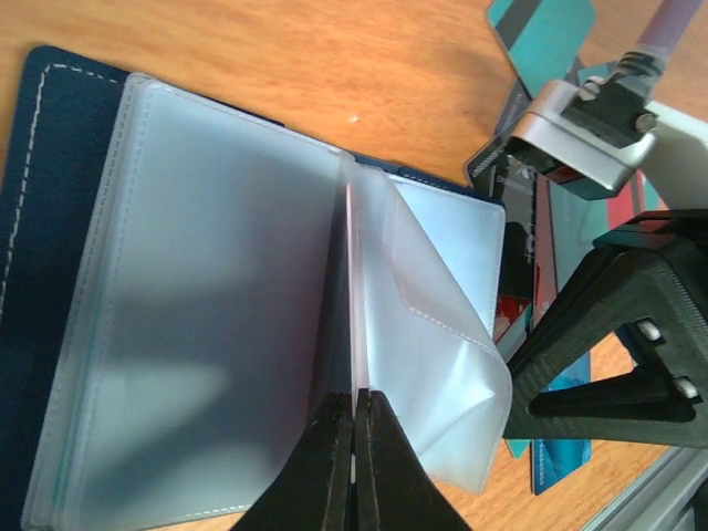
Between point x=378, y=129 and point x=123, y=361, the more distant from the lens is point x=378, y=129.
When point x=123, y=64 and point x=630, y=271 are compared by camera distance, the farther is point x=630, y=271.
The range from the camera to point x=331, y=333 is 125 mm.
